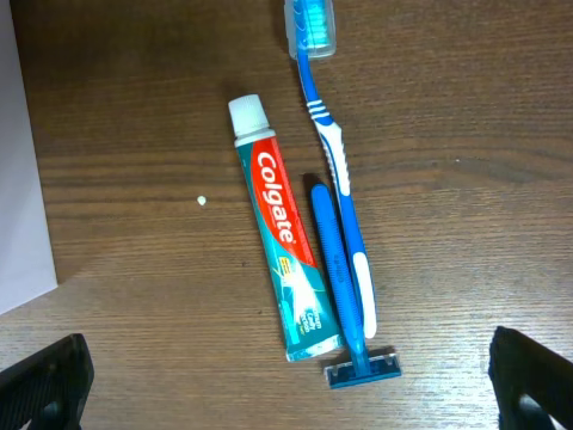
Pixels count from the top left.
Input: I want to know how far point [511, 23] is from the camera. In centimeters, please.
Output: It's 19.8 cm away.
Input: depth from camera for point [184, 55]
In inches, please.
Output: 8.2 in, roughly.
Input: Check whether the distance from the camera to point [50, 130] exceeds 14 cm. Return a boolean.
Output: True
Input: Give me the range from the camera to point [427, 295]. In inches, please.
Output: Point [427, 295] sits about 8.6 in away.
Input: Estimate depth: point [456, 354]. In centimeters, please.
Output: It's about 22.1 cm away.
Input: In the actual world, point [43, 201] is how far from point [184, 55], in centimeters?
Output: I get 11.9 cm.
